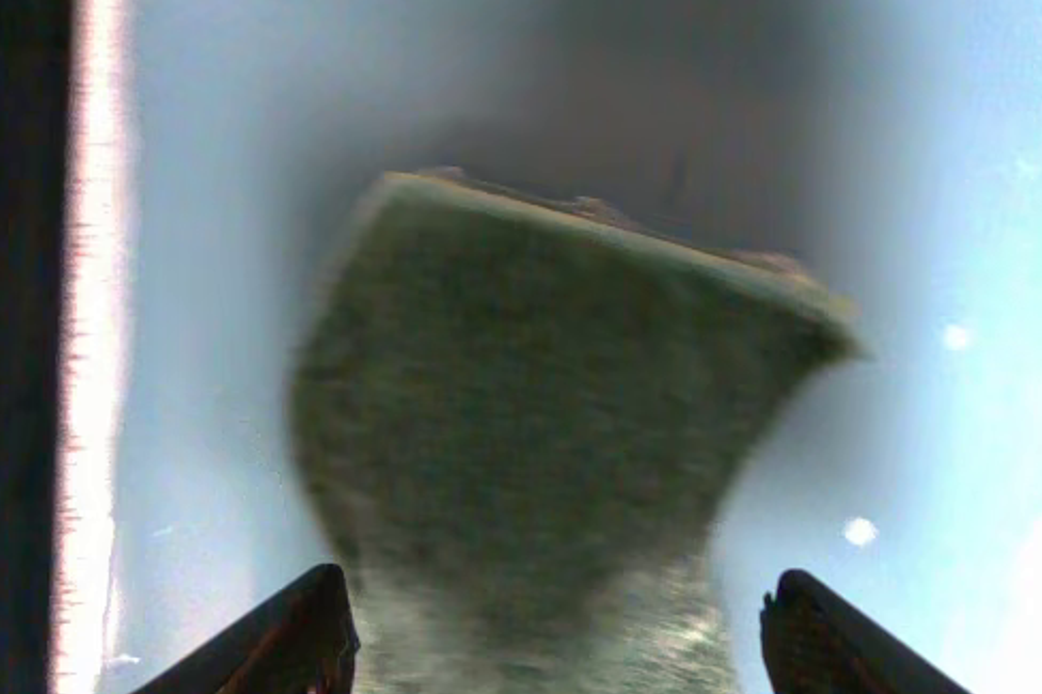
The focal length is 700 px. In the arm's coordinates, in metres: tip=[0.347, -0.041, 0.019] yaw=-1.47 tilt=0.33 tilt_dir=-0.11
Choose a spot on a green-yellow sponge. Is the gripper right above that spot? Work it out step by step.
Green-yellow sponge: at (556, 421)
Spot straight below the gripper: (552, 593)
Gap right in the image ~ 0.001 m
Gap up in the image ~ 0.025 m
Image right, in the arm's axes = (cos(yaw), sin(yaw)) = (cos(-1.47), sin(-1.47)) = (0.101, -0.995)
Image up, in the arm's axes = (-sin(yaw), cos(yaw)) = (0.995, 0.101)
Move = gap right * image right + gap up * image up = 0.001 * (0.101, -0.995) + 0.025 * (0.995, 0.101) = (0.025, 0.002) m
New position = tip + move = (0.347, -0.041) + (0.025, 0.002) = (0.372, -0.039) m
Length of the move = sqrt(0.025**2 + 0.002**2) = 0.025 m
Lined up (within 0.02 m)? 0.025 >= 0.02, so no
